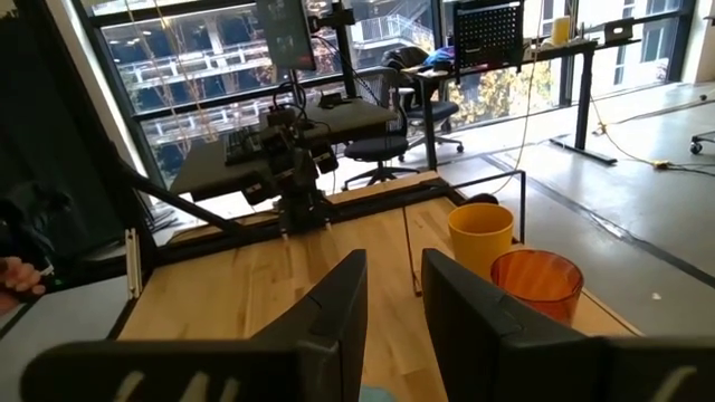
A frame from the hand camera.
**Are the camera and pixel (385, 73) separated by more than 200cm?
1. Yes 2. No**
1

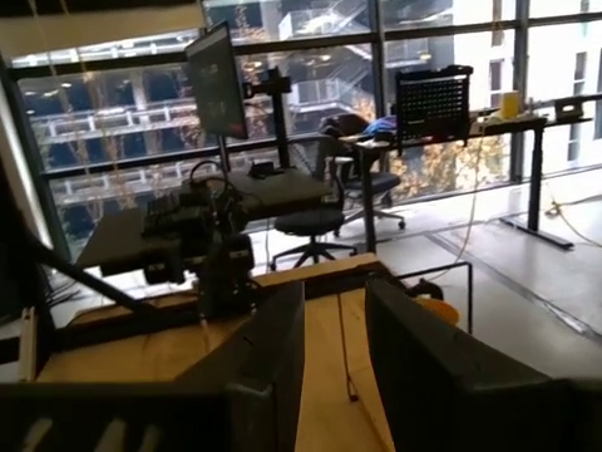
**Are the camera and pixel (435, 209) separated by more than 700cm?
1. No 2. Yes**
1

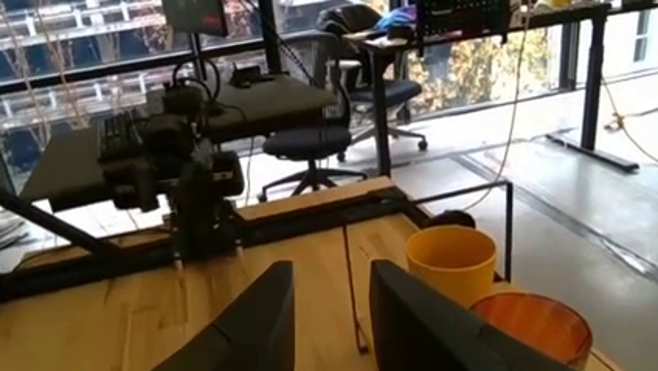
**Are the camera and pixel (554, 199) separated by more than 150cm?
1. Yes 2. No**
1

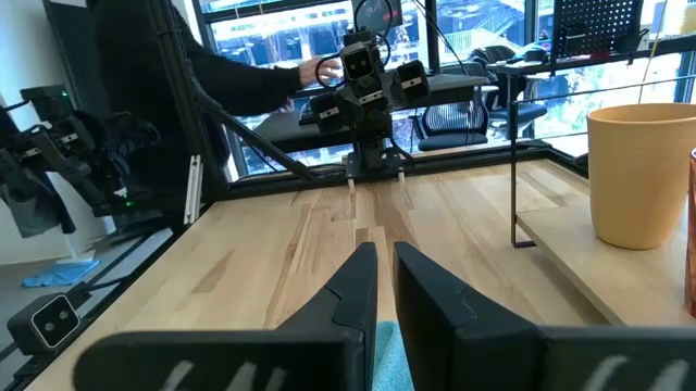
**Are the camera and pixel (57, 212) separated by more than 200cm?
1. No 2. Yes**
2

